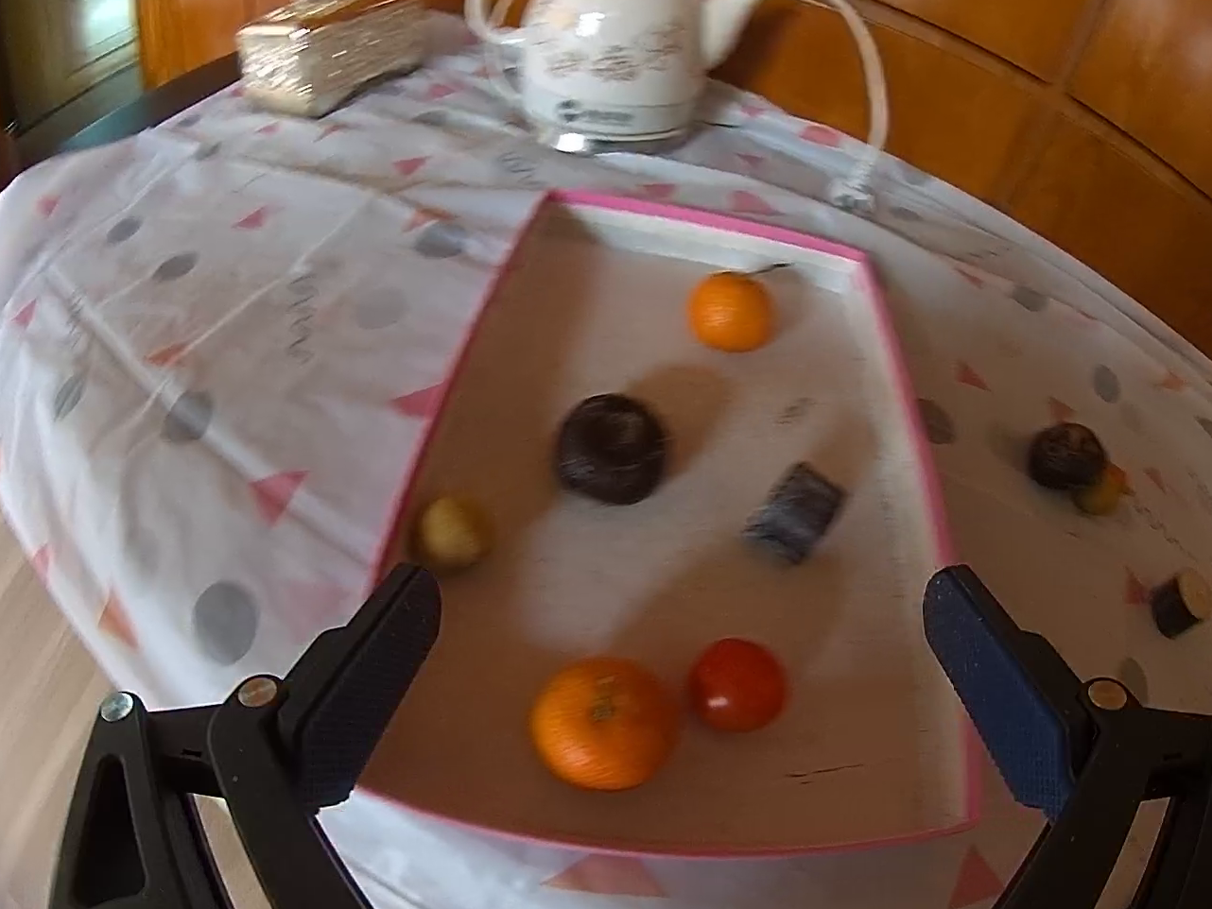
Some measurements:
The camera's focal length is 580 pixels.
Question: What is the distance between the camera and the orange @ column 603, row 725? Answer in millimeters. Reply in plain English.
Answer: Seen from the camera, the orange @ column 603, row 725 lies at a depth of 127 millimeters.

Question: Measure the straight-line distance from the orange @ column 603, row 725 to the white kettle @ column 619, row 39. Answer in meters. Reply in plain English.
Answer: Going straight from the orange @ column 603, row 725 to the white kettle @ column 619, row 39 covers 0.398 meters.

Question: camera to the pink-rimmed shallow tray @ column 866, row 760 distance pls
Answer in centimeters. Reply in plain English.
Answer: The camera is separated from the pink-rimmed shallow tray @ column 866, row 760 by 16.0 centimeters.

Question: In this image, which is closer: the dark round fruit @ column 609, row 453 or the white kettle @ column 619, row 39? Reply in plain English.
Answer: Checking the dark round fruit @ column 609, row 453 against the white kettle @ column 619, row 39, the one with less depth is the dark round fruit.

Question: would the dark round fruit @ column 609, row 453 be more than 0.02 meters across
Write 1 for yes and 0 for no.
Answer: 1

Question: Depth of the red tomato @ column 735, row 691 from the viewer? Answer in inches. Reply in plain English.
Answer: In camera coordinates, the red tomato @ column 735, row 691 has a depth of 5.9 inches.

